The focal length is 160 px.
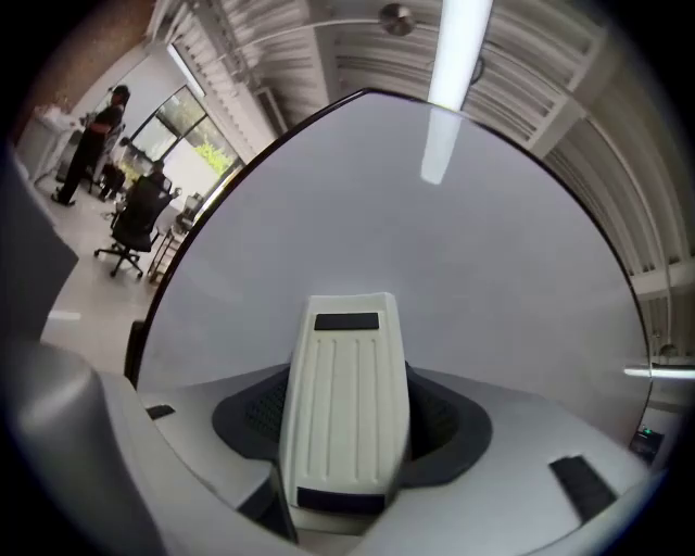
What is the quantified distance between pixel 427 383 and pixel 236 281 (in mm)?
158

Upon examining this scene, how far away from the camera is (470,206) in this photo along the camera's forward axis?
11.8 cm

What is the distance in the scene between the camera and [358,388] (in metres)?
0.07

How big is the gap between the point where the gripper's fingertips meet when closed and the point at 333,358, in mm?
33

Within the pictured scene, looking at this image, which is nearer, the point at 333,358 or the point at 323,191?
the point at 333,358

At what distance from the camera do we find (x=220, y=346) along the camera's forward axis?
11.5cm

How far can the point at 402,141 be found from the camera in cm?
14.7

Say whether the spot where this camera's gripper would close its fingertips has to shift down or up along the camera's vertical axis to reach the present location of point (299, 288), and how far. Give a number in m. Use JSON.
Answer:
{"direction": "up", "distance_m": 0.046}

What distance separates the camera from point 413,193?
0.13 m

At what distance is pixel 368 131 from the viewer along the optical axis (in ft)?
0.52

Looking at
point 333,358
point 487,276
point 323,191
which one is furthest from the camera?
point 323,191

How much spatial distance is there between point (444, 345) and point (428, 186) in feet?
0.43

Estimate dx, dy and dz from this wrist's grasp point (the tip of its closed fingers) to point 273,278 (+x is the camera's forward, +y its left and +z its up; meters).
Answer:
(0.016, 0.054, 0.053)

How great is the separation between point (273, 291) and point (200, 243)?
128 millimetres

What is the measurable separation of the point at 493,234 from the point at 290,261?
169mm

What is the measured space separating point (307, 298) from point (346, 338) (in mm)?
47

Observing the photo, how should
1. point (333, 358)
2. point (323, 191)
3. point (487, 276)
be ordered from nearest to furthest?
point (333, 358), point (487, 276), point (323, 191)

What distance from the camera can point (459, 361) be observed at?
0.09 m

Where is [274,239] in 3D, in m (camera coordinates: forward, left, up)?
(0.132, 0.066, 0.034)

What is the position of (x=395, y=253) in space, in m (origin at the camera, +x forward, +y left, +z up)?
(0.115, -0.033, 0.018)

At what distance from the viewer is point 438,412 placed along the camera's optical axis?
53 millimetres

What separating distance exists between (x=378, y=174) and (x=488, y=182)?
0.11 m

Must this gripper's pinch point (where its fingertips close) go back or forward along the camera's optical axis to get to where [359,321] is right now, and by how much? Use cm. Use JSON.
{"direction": "back", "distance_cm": 2.1}

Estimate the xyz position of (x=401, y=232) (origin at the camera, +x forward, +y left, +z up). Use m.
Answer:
(0.119, -0.039, 0.034)

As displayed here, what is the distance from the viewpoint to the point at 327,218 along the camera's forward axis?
0.13 meters

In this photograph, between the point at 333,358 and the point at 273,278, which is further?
the point at 273,278
